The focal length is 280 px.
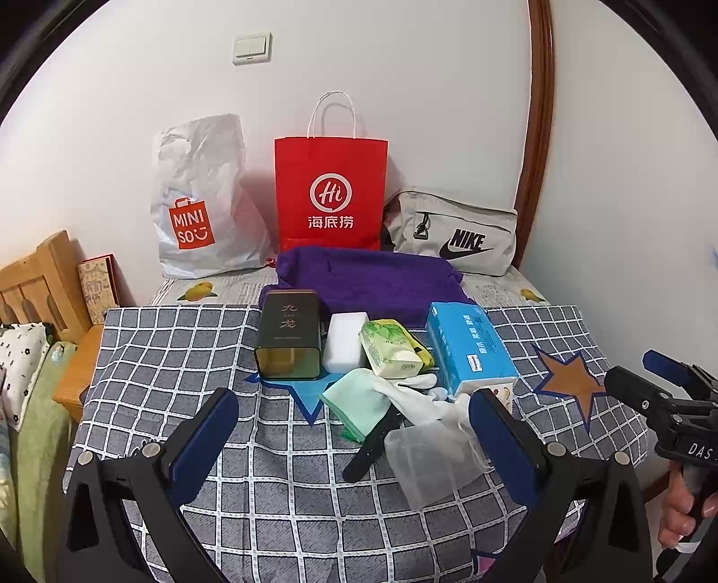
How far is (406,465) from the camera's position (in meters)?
0.25

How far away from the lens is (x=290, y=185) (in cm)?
51.2

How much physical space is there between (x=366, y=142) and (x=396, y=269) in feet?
0.92

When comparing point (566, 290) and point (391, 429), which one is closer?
point (391, 429)

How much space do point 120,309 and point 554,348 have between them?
2.689 feet

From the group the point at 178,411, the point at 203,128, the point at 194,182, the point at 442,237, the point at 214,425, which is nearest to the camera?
the point at 214,425

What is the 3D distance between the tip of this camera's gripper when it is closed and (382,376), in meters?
0.17

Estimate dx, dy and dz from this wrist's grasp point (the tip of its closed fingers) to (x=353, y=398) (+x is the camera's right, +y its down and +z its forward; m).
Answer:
(-0.001, 0.058, 0.156)

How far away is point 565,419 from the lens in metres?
0.29

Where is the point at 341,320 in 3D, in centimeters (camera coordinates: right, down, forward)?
(-1.8, 1.3, 38.1)

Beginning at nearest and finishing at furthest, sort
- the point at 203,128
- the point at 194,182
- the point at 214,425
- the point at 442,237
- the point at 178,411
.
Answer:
1. the point at 214,425
2. the point at 178,411
3. the point at 203,128
4. the point at 194,182
5. the point at 442,237

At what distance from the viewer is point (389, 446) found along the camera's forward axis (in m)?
0.26

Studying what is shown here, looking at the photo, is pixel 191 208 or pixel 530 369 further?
pixel 191 208

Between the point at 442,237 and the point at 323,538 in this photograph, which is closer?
the point at 323,538

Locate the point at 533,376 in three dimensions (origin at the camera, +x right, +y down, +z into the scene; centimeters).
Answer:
(28.3, 10.3, 36.2)

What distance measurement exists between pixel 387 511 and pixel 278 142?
60.9 centimetres

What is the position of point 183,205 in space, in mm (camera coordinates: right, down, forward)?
(-312, -194, 405)

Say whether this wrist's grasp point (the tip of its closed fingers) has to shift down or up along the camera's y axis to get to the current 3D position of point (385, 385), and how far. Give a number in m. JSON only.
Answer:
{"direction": "down", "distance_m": 0.042}

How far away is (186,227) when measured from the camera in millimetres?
432

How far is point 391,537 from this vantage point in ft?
0.63

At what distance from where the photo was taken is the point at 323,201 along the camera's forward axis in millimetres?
538

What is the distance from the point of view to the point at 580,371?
1.196ft

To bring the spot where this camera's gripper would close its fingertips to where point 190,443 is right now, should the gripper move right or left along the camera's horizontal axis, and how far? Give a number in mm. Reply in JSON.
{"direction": "left", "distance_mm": 50}

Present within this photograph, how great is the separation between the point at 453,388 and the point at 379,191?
0.42 metres

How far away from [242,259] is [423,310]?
1.212 feet

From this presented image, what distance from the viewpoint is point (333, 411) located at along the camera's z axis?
285 mm

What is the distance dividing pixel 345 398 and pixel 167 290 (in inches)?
17.98
